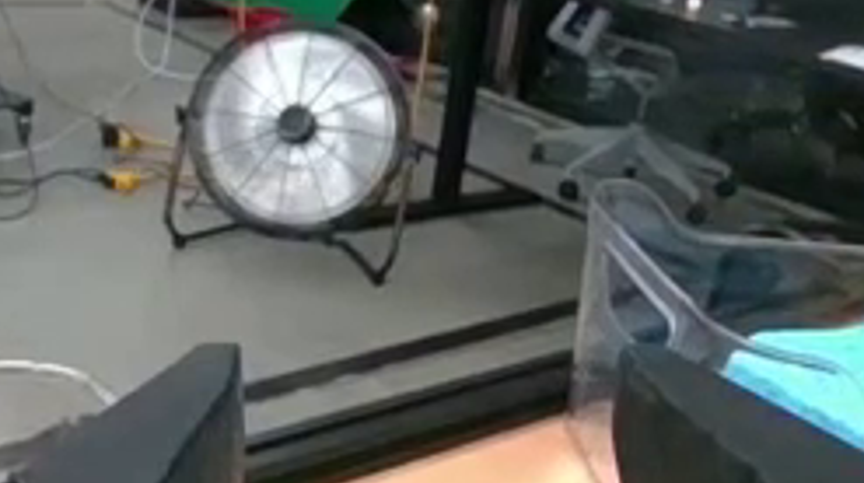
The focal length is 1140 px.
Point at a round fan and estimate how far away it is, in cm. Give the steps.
Pixel: (295, 141)
Endpoints: (190, 129), (404, 129)
Apparent size = 404 − 190 = 214 px
True size ≈ 46.3 cm
Distance from the camera = focal length × true size ÷ apparent size = 1140 × 46.3 ÷ 214 = 246.6 cm
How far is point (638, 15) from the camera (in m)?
2.274
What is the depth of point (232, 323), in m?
2.198
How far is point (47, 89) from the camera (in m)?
3.294
